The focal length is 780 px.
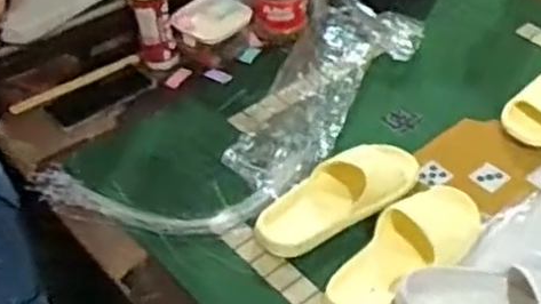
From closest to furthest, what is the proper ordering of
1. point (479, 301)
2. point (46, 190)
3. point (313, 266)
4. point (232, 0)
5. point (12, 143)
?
point (479, 301)
point (313, 266)
point (46, 190)
point (12, 143)
point (232, 0)

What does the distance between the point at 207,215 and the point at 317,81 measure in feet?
0.980

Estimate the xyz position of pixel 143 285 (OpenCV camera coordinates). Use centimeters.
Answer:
(-15.0, 15.8, 93.2)

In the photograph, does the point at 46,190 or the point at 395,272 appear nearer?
the point at 395,272

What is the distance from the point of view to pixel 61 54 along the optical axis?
1.165 meters

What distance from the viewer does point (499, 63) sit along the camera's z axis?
1.203m

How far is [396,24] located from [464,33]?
113mm

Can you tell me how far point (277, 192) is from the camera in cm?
101.9

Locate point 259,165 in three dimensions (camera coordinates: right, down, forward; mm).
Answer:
(-15, 18, 1050)

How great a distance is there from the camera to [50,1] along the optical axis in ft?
3.673

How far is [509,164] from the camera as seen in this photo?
106.0 centimetres

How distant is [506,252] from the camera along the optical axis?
913 millimetres

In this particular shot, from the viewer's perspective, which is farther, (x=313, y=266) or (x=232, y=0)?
(x=232, y=0)

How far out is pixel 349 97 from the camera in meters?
1.157

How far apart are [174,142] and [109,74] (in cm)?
16.5

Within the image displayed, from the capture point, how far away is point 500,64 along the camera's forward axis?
120.1 centimetres

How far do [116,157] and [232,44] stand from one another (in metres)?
0.258

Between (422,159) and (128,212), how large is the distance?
40.2 centimetres

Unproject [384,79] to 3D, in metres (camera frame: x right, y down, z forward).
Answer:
(0.174, -0.110, 1.179)

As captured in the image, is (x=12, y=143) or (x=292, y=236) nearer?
(x=292, y=236)

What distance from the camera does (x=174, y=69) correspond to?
1.240m

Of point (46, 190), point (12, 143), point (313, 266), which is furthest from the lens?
point (12, 143)

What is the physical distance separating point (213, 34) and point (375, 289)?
50.9 cm
